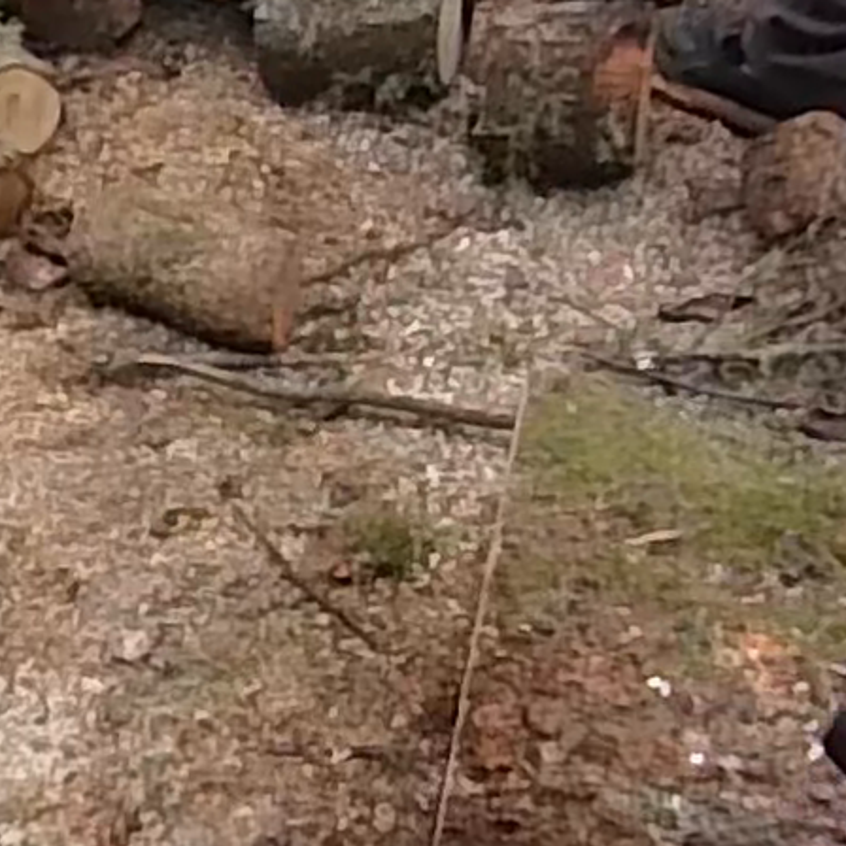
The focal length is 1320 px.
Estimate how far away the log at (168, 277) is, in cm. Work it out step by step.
Opposite edges: (71, 224), (297, 299)
Actual size ≈ 22.9 cm
Apparent size = √((297 - 71)² + (299 - 224)²) = 238 px
Distance = focal length · actual size / apparent size = 1320 · 22.9 / 238 = 127.0 cm
